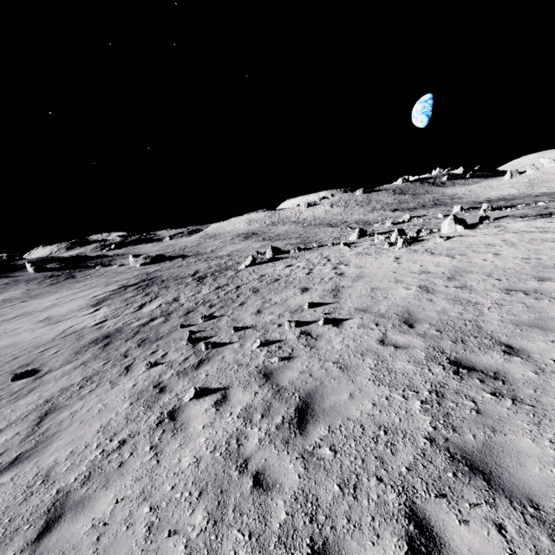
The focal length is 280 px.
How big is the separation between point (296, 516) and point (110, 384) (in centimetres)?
693

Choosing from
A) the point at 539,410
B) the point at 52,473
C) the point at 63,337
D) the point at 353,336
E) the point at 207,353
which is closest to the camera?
the point at 539,410

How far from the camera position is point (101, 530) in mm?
3666

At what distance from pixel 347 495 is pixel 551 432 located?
9.07 feet

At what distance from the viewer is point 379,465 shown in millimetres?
3688

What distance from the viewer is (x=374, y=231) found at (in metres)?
38.7

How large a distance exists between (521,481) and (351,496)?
1887mm

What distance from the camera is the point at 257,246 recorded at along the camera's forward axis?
48.7 m

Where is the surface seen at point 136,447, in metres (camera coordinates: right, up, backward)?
(-2.59, -3.13, -5.09)

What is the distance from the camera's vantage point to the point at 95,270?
196ft

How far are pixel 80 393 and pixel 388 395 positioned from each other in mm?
8269

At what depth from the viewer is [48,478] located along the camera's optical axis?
4848mm

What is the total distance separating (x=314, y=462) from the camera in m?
3.94

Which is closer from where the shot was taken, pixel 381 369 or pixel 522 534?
pixel 522 534

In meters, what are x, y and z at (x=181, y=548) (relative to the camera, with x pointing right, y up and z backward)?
(-1.11, -3.15, -3.23)

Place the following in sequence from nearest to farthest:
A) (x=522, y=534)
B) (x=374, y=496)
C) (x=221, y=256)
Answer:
(x=522, y=534) → (x=374, y=496) → (x=221, y=256)

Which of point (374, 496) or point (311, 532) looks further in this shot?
point (374, 496)

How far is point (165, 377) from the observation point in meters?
7.65

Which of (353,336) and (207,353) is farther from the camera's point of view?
(207,353)

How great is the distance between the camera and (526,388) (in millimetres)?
4352

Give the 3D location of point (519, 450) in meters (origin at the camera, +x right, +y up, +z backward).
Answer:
(3.01, -2.15, -3.44)

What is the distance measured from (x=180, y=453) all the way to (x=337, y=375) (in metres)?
3.24

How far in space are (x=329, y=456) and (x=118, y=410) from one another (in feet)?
17.0
